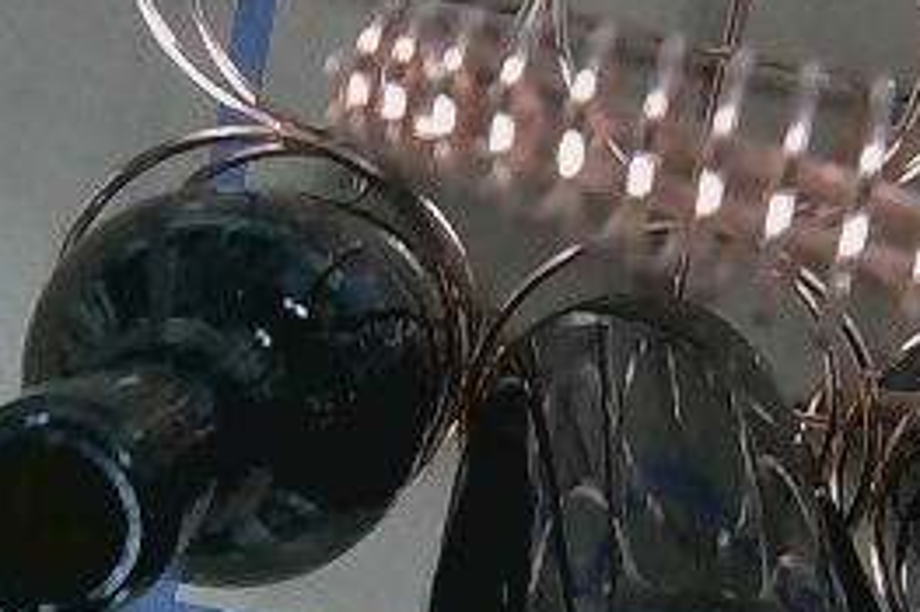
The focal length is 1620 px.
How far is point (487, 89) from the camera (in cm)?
15.4
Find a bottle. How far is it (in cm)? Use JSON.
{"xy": [239, 365], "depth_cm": 24.1}
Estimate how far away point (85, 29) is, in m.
0.425
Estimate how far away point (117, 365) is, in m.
0.226
